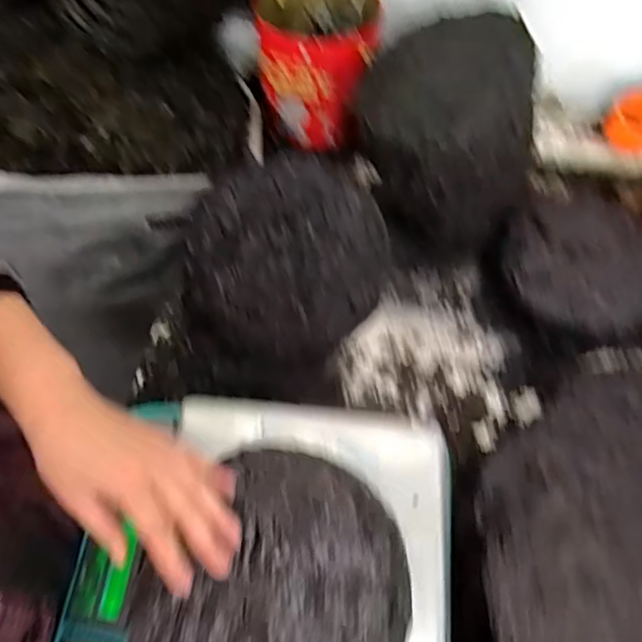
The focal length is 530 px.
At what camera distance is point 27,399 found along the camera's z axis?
13.67 inches

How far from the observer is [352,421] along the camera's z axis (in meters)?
0.473

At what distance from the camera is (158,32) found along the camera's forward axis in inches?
26.54

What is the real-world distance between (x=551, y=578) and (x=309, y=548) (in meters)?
0.199

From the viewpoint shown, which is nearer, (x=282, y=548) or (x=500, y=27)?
(x=282, y=548)

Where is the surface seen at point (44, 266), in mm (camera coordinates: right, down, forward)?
(-326, -64, 617)

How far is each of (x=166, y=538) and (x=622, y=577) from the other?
36.1cm

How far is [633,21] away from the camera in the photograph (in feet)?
3.123

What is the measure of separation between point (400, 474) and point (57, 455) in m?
0.267

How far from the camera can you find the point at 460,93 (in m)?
0.619

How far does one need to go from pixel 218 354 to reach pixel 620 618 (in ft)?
1.484

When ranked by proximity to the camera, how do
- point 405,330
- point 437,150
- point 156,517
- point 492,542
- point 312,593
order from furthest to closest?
point 405,330, point 437,150, point 492,542, point 312,593, point 156,517

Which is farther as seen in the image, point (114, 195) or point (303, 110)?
point (303, 110)

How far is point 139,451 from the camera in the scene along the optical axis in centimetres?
35.7

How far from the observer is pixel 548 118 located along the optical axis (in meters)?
0.845

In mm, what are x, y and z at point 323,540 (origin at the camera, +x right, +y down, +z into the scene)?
(2, 166, 396)

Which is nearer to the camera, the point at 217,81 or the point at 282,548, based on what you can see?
the point at 282,548

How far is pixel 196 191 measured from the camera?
25.58 inches

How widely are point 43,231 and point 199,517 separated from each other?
0.409 m

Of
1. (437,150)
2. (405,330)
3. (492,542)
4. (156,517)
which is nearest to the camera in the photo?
(156,517)

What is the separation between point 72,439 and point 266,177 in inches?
12.98

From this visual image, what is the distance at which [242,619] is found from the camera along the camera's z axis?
0.378 meters

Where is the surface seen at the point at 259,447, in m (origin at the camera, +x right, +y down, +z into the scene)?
(-0.051, 0.104, 0.429)
